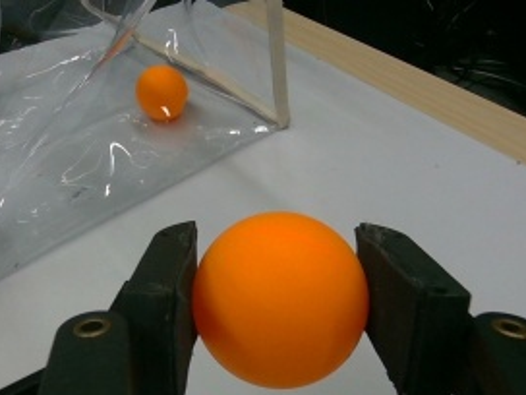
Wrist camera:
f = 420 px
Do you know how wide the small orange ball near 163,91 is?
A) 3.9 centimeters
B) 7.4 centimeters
A
